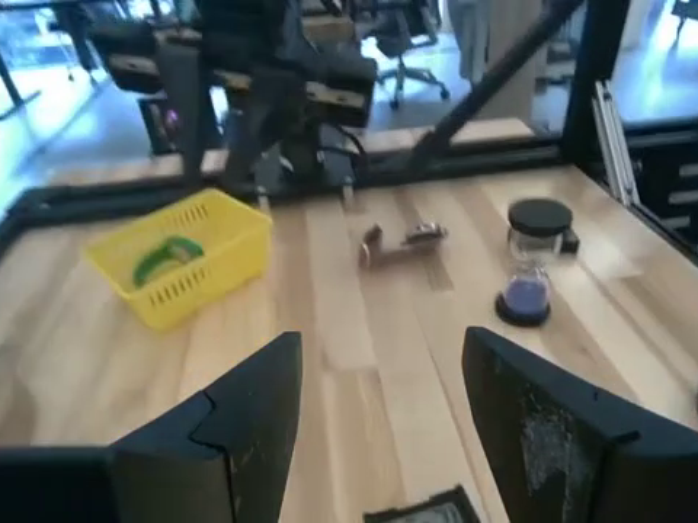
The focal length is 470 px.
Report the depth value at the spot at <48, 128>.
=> 3.455 m
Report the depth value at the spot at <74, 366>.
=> 0.393 m
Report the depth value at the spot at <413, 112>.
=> 3.027 m
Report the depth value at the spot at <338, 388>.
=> 0.358 m
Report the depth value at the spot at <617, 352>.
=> 0.368 m
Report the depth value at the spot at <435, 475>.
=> 0.298 m
